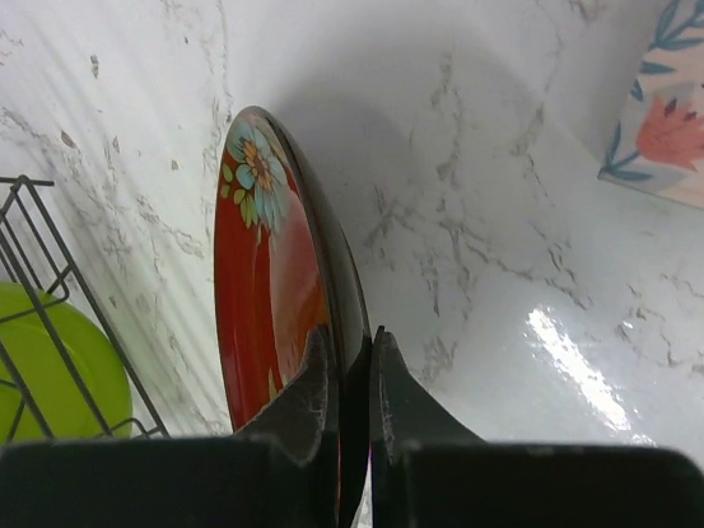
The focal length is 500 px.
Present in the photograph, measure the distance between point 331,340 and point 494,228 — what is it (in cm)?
7.9

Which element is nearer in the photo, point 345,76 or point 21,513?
point 21,513

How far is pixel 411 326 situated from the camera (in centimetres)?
19.8

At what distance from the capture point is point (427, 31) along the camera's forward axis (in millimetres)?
163

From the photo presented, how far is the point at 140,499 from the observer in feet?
0.105

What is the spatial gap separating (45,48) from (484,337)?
287mm

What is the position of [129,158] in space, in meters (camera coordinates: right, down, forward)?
(-0.119, -0.056, 0.269)

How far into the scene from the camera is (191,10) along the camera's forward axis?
0.712ft

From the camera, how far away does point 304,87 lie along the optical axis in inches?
7.70

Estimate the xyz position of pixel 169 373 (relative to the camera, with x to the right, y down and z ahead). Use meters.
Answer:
(-0.111, 0.067, 0.305)

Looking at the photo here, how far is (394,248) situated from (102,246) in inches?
8.10

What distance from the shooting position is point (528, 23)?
5.74 inches

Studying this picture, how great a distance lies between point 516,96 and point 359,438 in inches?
4.42

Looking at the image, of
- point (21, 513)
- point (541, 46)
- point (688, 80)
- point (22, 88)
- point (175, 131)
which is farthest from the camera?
point (22, 88)

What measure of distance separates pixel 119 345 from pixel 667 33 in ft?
1.088

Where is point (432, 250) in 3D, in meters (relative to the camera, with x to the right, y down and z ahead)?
(0.030, -0.005, 0.184)

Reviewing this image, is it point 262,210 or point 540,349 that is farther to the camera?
point 262,210

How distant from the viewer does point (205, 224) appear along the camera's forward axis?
250 millimetres

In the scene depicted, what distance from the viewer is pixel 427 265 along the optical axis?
187 millimetres

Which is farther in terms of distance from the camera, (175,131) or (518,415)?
(175,131)

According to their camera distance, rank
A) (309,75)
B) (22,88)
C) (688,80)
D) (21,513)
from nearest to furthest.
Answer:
1. (21,513)
2. (688,80)
3. (309,75)
4. (22,88)

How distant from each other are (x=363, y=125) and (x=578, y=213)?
82mm

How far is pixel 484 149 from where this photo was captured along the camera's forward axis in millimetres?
163
